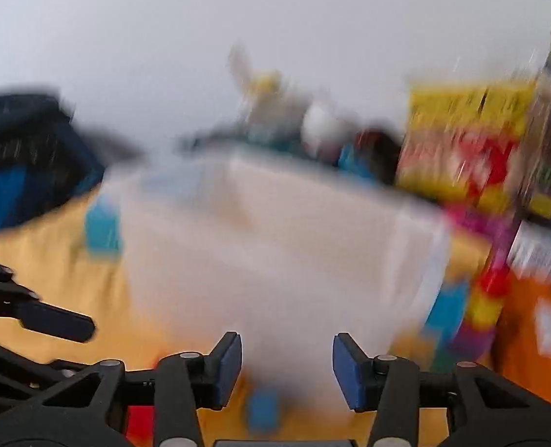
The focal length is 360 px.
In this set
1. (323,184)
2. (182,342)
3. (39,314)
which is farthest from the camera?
(323,184)

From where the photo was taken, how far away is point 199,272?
25.8cm

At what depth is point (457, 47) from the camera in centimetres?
57.5

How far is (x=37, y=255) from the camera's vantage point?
38.5 centimetres

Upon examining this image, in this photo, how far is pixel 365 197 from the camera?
1.137 ft

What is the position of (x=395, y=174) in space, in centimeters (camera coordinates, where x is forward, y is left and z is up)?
(60.7, -20.8, 8.7)

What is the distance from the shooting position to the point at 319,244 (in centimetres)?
38.2

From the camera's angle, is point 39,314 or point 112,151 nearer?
point 39,314

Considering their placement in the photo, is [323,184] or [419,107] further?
[419,107]

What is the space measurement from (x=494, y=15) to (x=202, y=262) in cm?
66.8

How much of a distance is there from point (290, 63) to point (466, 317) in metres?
0.66

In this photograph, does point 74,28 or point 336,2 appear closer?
point 336,2

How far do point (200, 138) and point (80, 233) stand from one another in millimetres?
332

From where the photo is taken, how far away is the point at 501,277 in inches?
10.16

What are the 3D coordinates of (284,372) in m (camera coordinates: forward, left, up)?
(0.251, -0.006, -0.109)

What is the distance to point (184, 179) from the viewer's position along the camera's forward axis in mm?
375

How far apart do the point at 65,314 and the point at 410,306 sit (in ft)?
0.66

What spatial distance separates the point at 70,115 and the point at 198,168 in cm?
57.7

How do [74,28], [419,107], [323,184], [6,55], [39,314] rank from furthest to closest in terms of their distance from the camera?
[6,55]
[74,28]
[419,107]
[323,184]
[39,314]

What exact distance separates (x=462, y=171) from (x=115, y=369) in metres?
0.54

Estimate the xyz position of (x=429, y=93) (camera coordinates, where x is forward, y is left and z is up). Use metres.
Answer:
(0.628, -0.291, 0.255)

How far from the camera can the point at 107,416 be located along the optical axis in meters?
0.06

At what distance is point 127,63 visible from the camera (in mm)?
913
